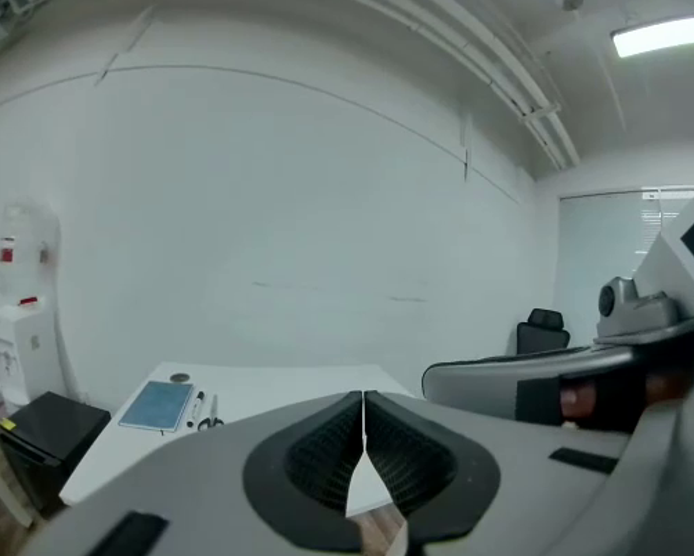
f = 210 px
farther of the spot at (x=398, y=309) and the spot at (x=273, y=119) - The spot at (x=398, y=309).
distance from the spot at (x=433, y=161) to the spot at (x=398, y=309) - 1013 mm.
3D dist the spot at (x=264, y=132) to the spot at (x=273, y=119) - 84 mm.
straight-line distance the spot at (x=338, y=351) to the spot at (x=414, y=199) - 997 mm.
